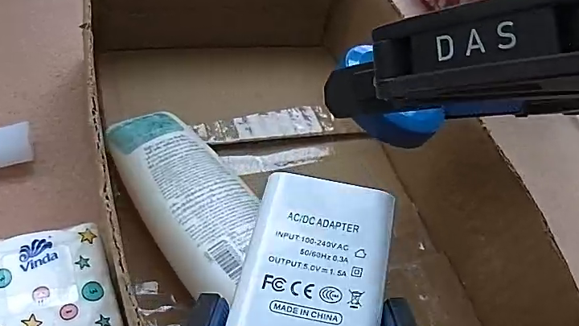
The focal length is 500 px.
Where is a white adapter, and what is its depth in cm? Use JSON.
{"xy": [310, 287], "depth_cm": 11.2}
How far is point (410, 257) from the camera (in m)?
0.242
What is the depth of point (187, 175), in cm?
19.7
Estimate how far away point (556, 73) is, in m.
0.085
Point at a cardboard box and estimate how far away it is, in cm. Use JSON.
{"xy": [235, 43], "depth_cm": 29.8}
